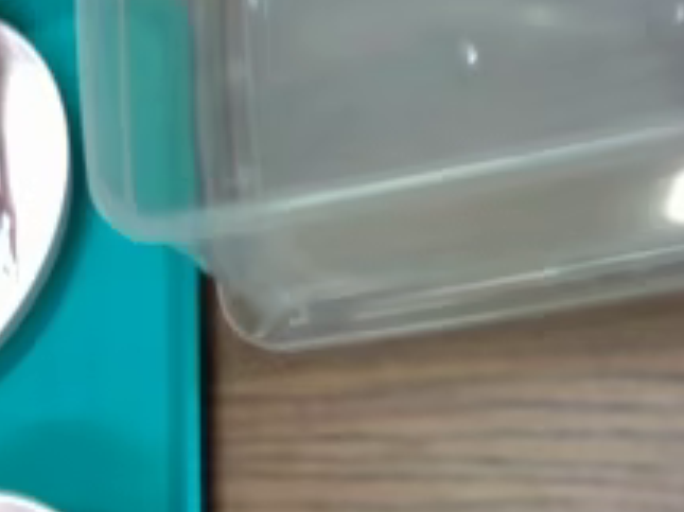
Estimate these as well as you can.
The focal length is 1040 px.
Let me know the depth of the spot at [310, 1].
15.6 inches
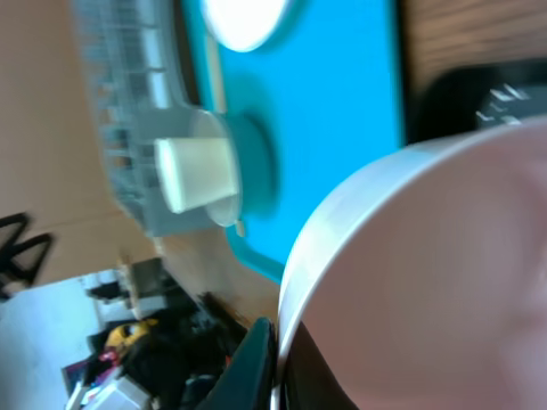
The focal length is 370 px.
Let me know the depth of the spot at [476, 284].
5.5 inches
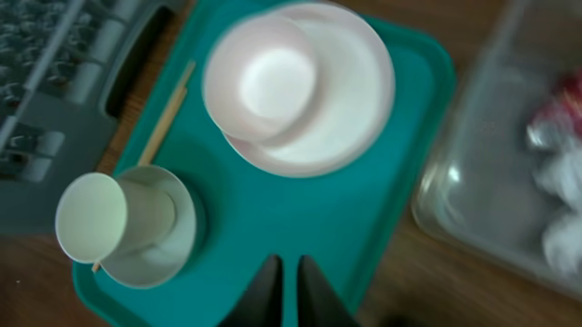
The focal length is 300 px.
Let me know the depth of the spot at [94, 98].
13.0 inches
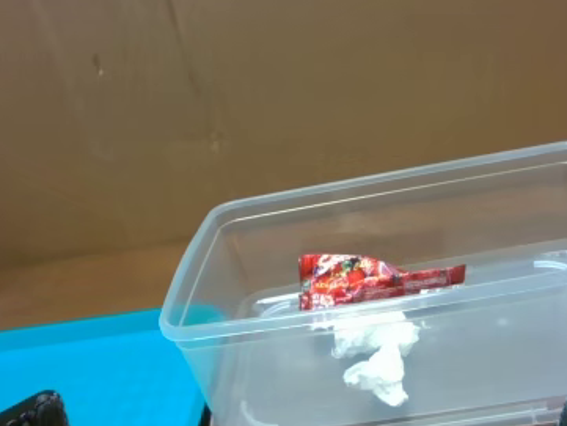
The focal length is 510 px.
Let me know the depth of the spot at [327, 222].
17.1 inches
